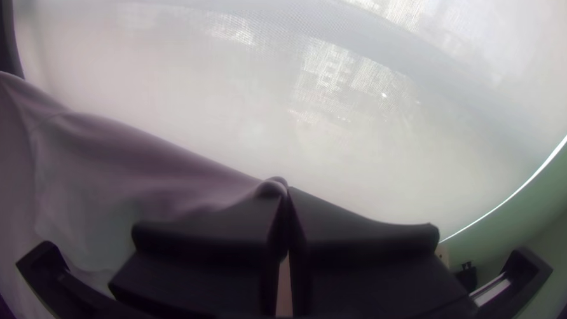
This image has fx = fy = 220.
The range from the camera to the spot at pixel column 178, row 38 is 27 cm.
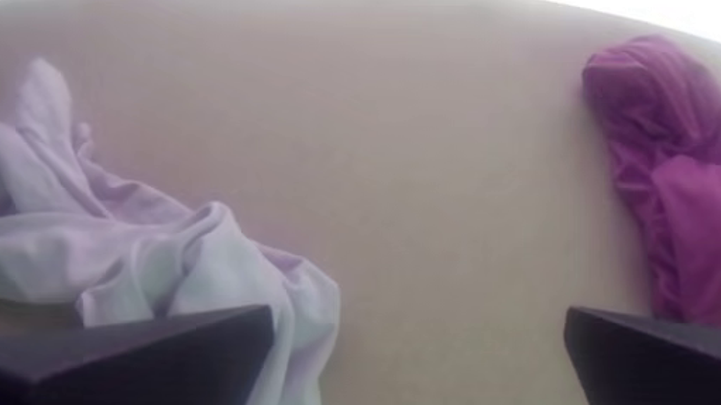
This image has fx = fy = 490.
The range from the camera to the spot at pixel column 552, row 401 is 27 cm.
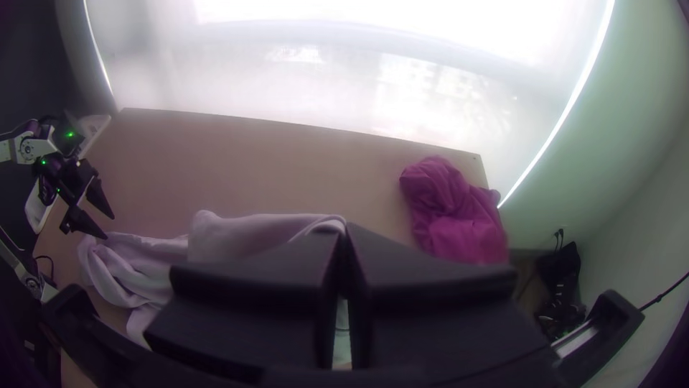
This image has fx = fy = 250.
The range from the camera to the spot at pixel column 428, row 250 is 36 cm.
